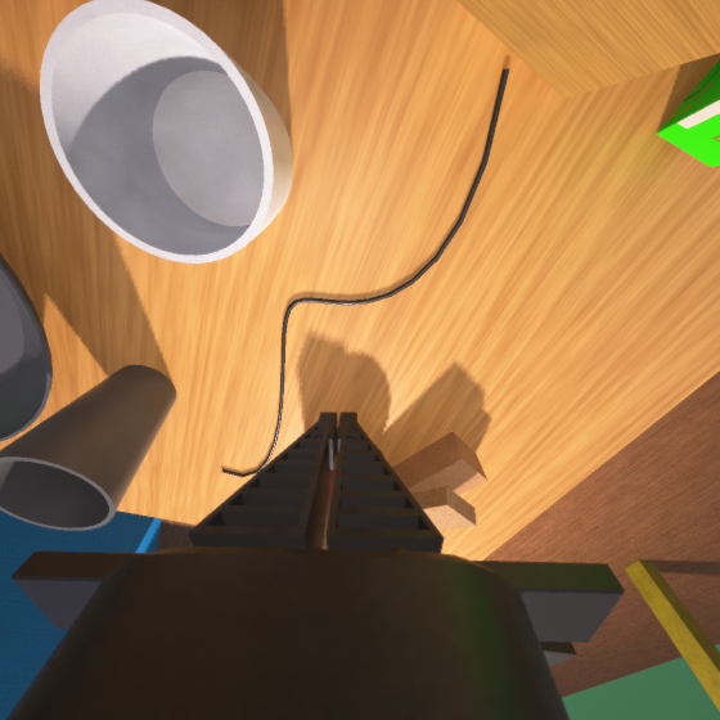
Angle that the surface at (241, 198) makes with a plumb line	90°
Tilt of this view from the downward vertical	33°
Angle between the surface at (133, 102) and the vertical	3°
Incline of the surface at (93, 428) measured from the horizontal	84°
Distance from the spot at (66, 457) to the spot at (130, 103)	189 mm
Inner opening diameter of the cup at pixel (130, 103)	79 mm
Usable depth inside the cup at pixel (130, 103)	65 mm
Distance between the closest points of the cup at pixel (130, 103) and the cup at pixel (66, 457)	126 mm
